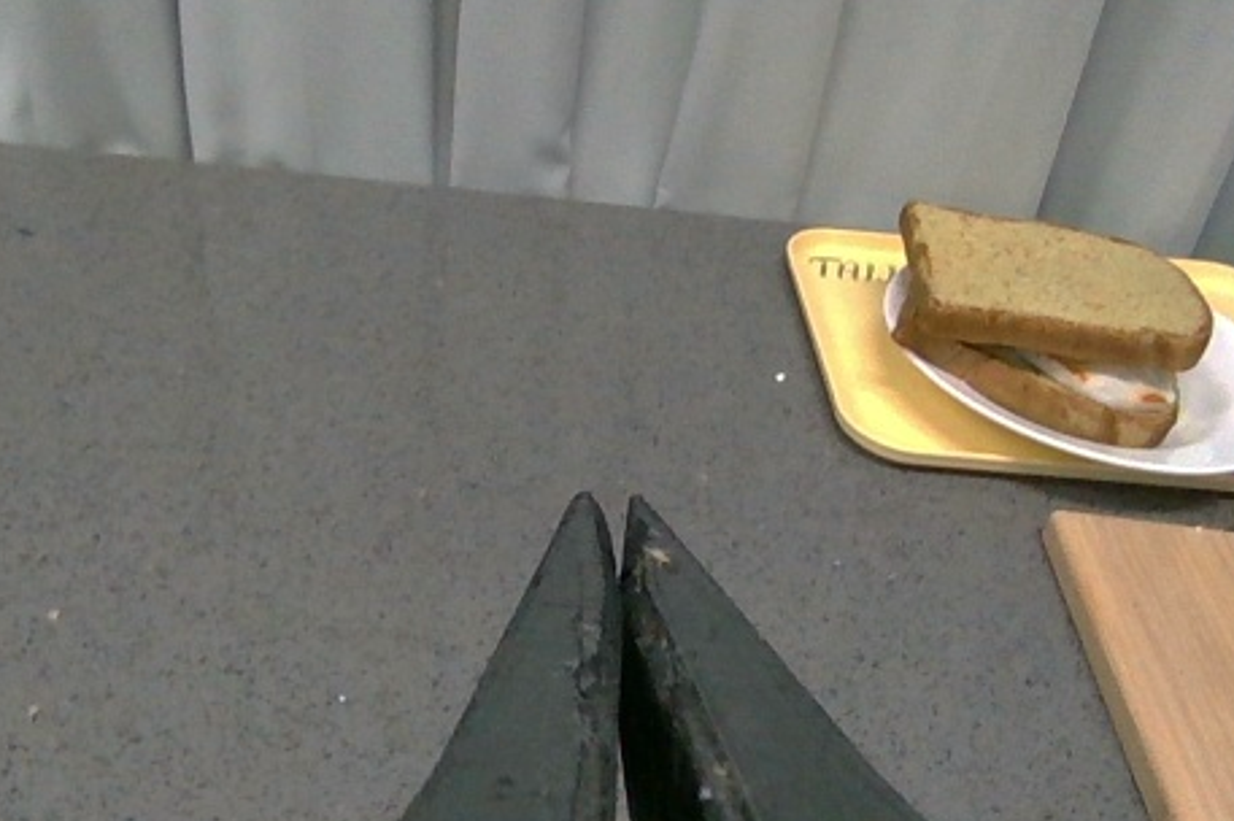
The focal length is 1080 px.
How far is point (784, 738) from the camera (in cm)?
6.8
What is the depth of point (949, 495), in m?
0.511
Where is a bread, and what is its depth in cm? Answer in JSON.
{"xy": [1040, 287], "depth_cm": 53.7}
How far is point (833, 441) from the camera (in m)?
0.540
